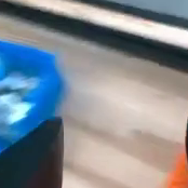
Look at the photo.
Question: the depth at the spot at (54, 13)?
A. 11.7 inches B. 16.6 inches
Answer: B

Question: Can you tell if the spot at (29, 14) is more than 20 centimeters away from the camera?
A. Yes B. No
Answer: A

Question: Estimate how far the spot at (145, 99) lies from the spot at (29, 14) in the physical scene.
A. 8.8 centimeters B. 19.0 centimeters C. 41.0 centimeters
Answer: B

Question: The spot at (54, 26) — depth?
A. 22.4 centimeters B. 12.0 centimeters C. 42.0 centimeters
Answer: C

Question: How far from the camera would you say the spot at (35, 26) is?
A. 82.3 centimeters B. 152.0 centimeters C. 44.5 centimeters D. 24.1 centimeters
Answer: C

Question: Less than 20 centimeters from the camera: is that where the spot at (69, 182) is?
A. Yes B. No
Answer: B

